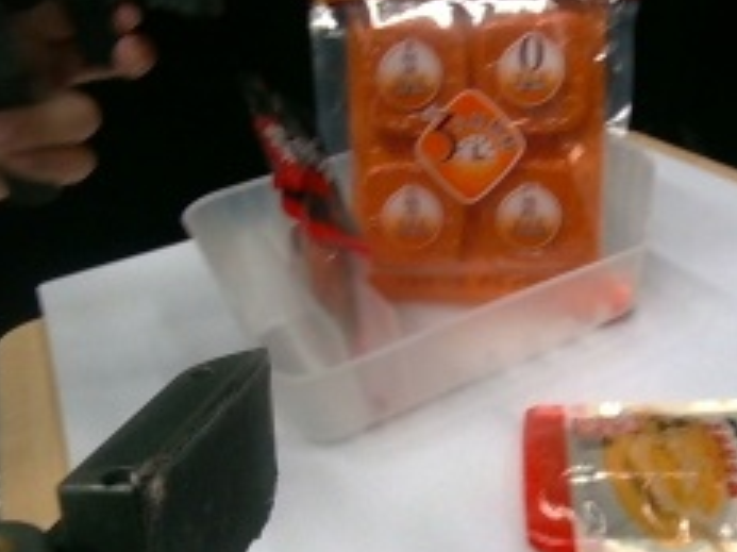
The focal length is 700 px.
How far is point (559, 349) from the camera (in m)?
0.395
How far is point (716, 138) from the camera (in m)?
1.548
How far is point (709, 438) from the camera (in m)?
0.304
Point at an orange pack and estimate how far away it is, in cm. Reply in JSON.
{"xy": [467, 68], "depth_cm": 38.3}
